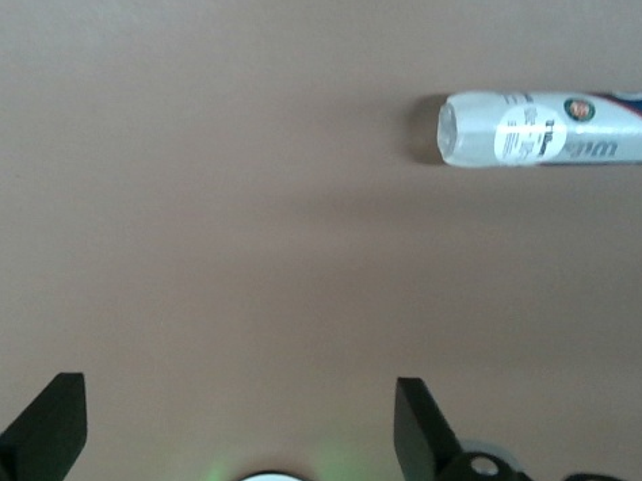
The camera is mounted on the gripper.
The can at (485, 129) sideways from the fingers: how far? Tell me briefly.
Close to 21.1 cm right.
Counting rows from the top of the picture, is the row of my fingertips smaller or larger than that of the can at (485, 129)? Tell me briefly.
The row number is larger for the fingertips.
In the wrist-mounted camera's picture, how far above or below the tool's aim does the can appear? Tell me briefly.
Target offset 10.8 cm up.
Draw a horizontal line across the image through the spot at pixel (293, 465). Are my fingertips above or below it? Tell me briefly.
The fingertips appear above the spot at pixel (293, 465) in the image.
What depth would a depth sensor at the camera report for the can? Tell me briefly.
Depth: 50.0 cm.
